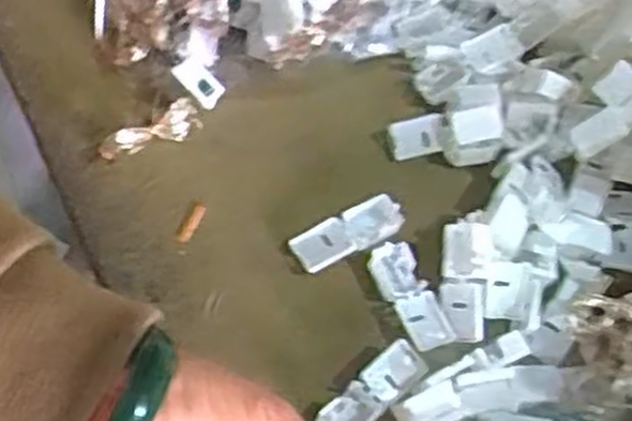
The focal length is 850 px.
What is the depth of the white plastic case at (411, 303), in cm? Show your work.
Edges: (381, 245), (435, 348)
Real size ≈ 5.5 cm
Size in the image = sqrt((435 - 381)^2 + (348 - 245)^2) = 116 px
Depth = focal length * real size / size in the image = 850 * 5.5 / 116 = 40.3 cm
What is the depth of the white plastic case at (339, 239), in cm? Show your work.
Edges: (294, 258), (401, 207)
Real size ≈ 5.8 cm
Size in the image = sqrt((401 - 294)^2 + (258 - 207)^2) = 119 px
Depth = focal length * real size / size in the image = 850 * 5.8 / 119 = 41.4 cm
